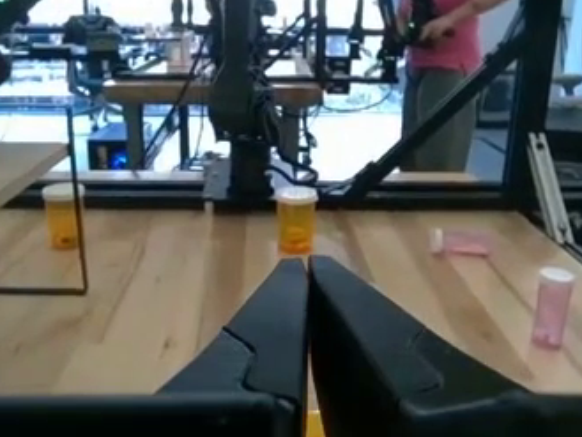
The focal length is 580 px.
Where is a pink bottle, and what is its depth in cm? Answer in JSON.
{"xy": [554, 280], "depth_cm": 44.6}
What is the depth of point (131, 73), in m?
2.175
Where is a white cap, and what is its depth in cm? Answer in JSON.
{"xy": [55, 193], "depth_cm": 64.6}
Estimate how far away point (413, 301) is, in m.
0.532
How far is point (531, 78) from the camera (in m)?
0.721
